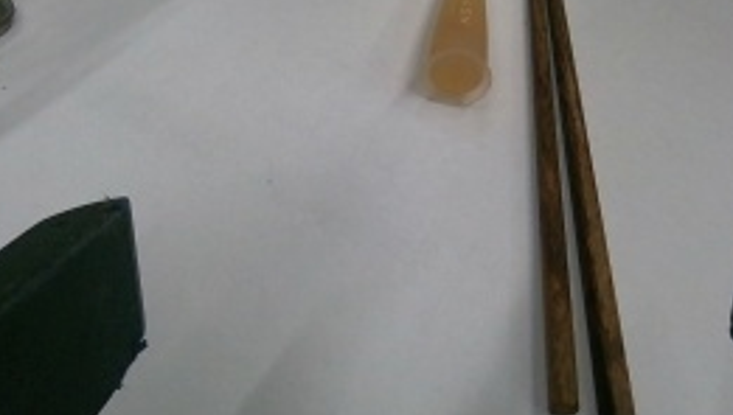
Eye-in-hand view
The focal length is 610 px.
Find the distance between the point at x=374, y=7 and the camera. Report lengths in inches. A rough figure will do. Roughly 8in.
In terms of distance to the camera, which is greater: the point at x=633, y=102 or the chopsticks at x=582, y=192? The point at x=633, y=102, I'd say.
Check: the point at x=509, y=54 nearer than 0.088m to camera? no
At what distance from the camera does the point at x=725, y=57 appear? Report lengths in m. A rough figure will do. Around 0.22m.
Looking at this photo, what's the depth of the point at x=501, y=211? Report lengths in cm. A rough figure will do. 16cm, roughly.
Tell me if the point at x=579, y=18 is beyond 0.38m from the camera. no
